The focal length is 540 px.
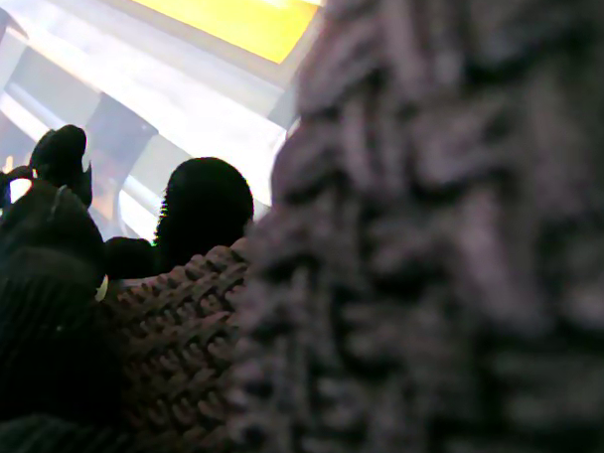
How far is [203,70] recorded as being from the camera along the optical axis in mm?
567

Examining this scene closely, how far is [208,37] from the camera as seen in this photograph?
575 mm

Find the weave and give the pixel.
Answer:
(526, 259)

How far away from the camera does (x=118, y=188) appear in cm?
58.0

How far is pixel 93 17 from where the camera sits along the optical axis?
662 millimetres

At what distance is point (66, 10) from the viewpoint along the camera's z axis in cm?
69.2

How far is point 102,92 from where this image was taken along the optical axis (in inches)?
24.68

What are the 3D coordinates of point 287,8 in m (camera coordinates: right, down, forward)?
(-0.017, -0.214, 0.546)

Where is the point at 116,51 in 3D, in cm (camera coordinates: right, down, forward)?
(-22.4, -21.2, 63.2)

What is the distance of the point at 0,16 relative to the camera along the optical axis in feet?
2.465

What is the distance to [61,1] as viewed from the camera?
2.295ft
